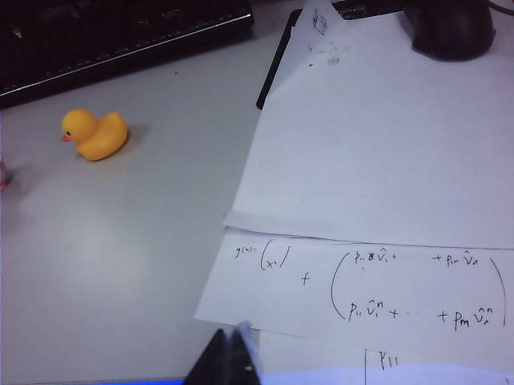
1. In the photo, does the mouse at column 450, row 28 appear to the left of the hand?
no
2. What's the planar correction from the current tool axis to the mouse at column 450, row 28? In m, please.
To line the gripper up with the mouse at column 450, row 28 in its own frame, it should move 0.165 m to the right and 0.037 m up.
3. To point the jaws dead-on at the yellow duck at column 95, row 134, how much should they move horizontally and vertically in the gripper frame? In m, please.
Move 0.142 m to the left and 0.044 m down.
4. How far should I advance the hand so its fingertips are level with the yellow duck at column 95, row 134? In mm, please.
235 mm.
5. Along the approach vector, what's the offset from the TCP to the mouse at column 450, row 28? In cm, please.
28.3 cm from the fingertips.
